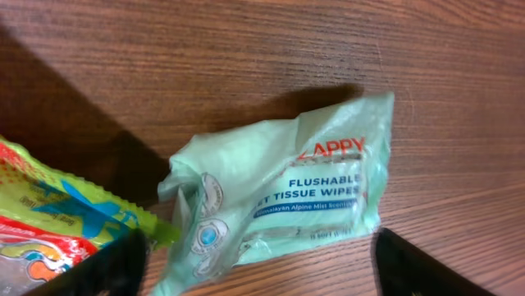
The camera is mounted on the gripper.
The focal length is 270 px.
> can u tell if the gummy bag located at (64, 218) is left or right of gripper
Left
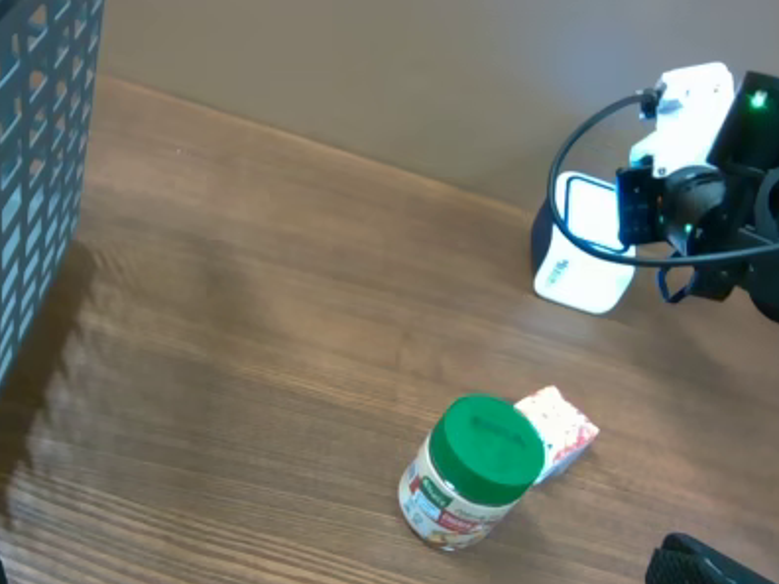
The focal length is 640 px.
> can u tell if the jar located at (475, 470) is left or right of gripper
Right
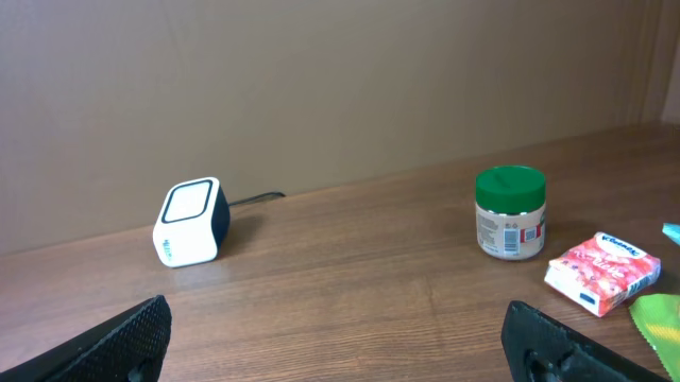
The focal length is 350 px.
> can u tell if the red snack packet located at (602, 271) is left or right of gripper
Right
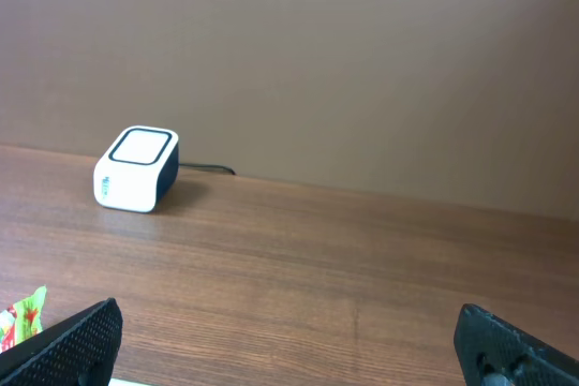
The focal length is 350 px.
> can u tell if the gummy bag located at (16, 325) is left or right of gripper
Left
